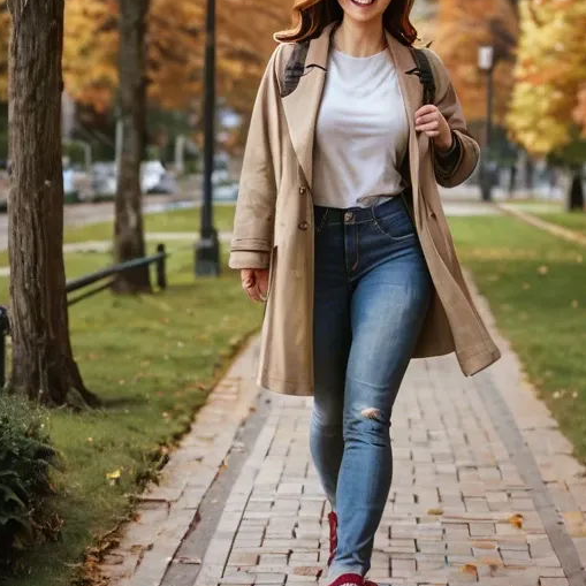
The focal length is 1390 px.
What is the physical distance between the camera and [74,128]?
201ft

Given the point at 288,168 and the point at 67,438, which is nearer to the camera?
the point at 288,168

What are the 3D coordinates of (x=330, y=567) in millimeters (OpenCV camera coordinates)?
(116, 832, 4249)

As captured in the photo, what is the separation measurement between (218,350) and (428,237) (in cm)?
653

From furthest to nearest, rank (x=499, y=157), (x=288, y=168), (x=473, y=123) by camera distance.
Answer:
(x=499, y=157)
(x=473, y=123)
(x=288, y=168)

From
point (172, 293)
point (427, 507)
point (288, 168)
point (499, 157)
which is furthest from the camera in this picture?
point (499, 157)

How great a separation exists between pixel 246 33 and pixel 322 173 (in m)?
22.0

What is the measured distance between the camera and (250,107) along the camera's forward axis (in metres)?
34.2

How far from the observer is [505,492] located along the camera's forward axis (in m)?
6.15

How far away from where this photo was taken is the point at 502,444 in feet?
23.7

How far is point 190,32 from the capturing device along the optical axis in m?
26.0

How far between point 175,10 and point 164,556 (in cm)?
1995

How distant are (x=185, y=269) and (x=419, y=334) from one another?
14705mm

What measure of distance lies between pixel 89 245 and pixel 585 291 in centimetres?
998

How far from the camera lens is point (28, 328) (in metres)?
7.24

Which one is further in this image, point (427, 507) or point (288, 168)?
point (427, 507)

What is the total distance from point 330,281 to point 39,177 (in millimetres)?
3186

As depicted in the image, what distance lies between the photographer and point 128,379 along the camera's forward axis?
894 cm

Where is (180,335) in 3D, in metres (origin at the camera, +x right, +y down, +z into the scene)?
(-0.92, 0.35, 11.38)

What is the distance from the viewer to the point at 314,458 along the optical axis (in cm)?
461

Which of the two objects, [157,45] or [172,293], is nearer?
[172,293]

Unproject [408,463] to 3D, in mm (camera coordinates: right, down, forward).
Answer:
(561, 829, 6771)

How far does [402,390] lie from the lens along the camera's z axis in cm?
908
